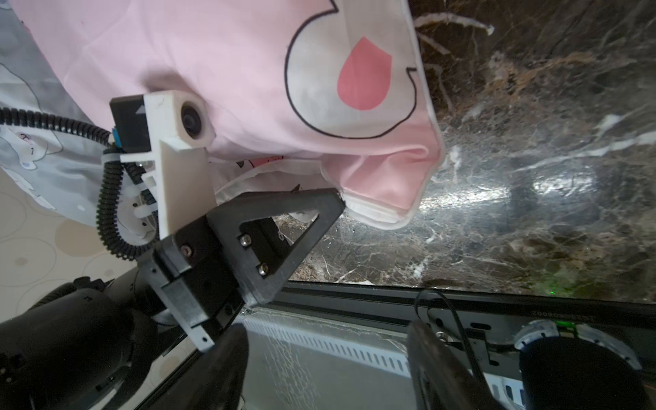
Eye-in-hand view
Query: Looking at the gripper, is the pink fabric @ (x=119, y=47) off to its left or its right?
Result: Confirmed: left.
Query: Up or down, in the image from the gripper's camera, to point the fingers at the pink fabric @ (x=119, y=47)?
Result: Go up.
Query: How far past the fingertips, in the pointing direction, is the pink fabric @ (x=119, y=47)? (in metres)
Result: 0.111 m forward.
